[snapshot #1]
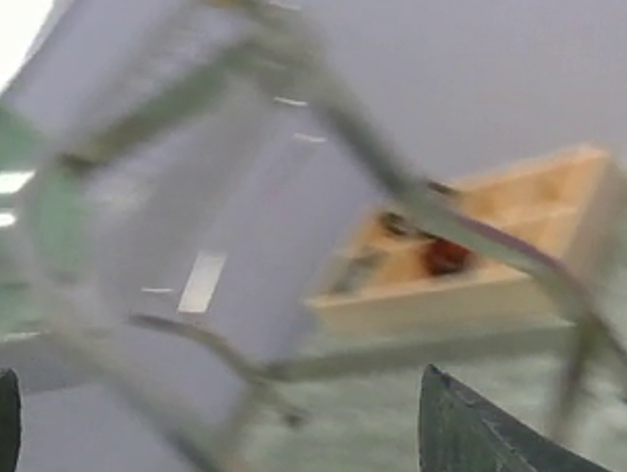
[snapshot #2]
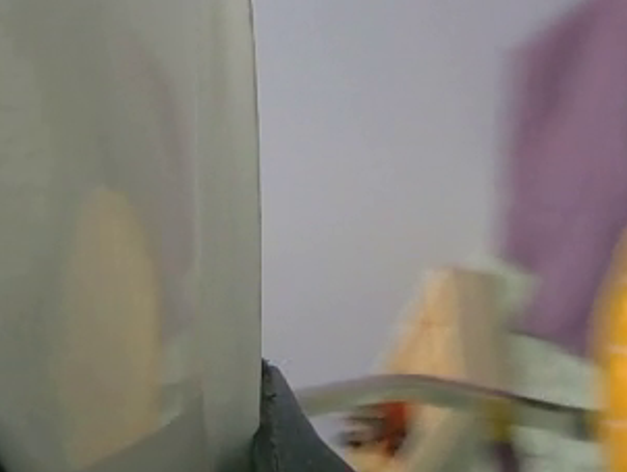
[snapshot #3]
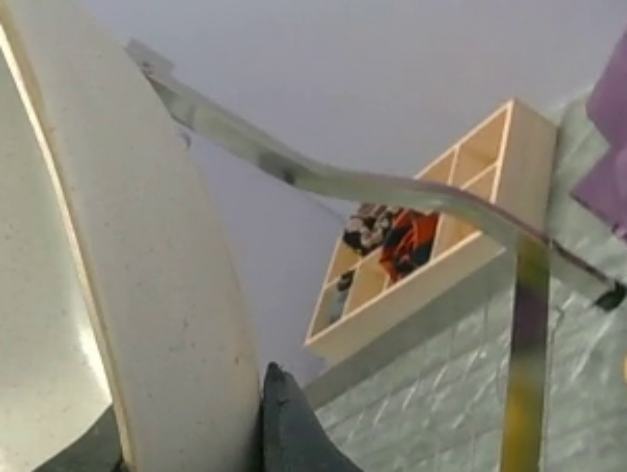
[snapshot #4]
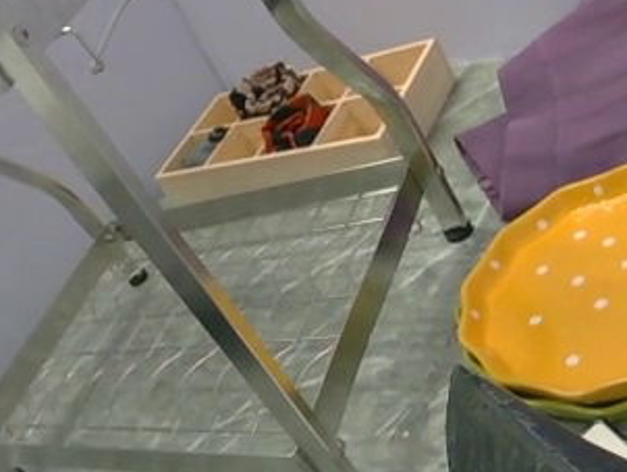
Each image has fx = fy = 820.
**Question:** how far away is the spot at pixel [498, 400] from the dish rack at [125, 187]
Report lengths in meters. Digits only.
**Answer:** 0.274

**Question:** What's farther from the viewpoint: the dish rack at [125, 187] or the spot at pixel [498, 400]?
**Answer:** dish rack at [125, 187]

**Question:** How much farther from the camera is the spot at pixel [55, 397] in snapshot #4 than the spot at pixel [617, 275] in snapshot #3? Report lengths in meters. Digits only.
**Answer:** 0.203

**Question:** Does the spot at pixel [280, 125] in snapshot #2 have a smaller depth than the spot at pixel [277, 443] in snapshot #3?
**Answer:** No.

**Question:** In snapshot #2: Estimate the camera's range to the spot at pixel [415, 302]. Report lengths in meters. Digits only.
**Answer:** 0.849

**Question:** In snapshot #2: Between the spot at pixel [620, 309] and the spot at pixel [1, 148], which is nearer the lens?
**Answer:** spot at pixel [1, 148]

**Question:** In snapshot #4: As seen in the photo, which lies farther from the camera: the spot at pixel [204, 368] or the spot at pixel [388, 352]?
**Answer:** spot at pixel [204, 368]

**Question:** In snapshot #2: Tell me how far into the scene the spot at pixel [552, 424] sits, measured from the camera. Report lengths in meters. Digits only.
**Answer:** 0.571

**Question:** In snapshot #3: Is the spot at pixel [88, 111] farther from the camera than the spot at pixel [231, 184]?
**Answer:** No.

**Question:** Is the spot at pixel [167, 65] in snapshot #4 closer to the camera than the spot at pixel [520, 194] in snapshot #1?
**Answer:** No.

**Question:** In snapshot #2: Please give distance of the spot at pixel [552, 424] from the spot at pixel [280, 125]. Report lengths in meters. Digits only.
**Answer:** 0.364

